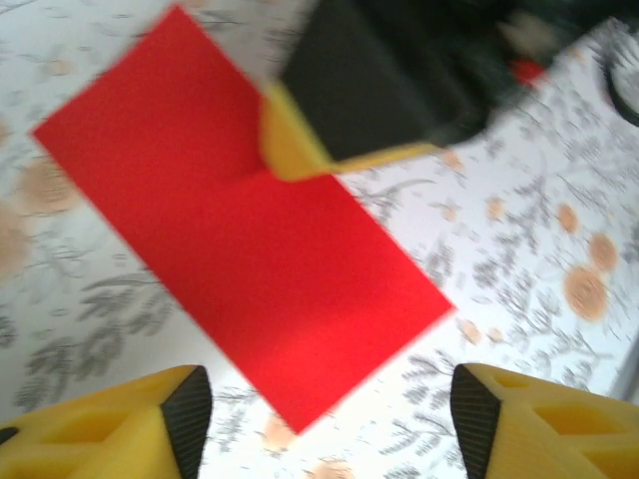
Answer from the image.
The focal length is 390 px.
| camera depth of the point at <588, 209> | 11.8 inches |
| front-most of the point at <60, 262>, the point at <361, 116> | the point at <361, 116> |
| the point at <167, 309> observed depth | 7.4 inches |
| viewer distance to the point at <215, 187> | 7.8 inches |
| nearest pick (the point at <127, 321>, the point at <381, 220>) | the point at <127, 321> |
